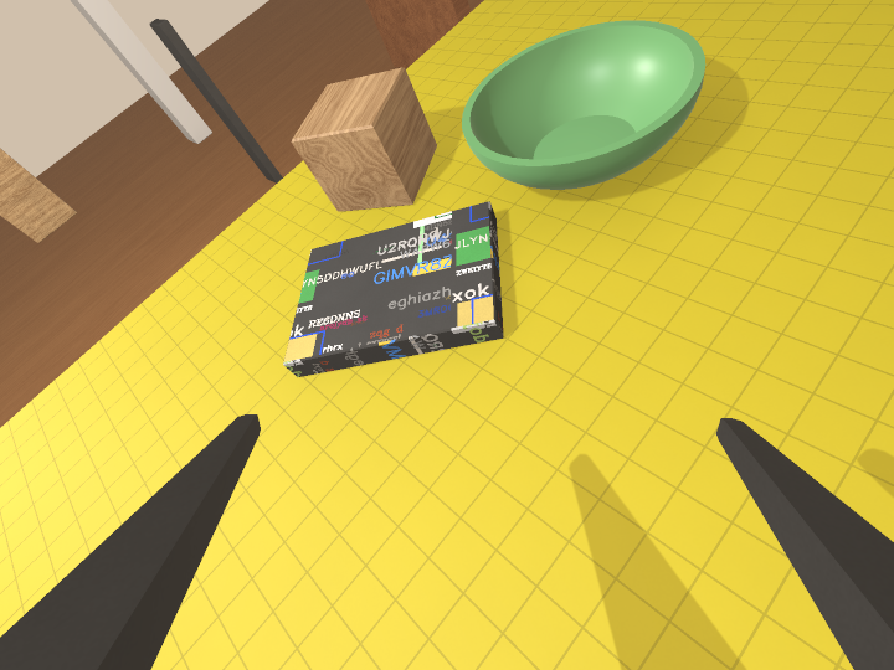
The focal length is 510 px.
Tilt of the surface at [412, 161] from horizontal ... 90°
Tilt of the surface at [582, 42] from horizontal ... 78°
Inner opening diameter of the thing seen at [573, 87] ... 106 mm
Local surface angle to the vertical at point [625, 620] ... 90°
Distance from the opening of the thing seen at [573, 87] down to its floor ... 34 mm
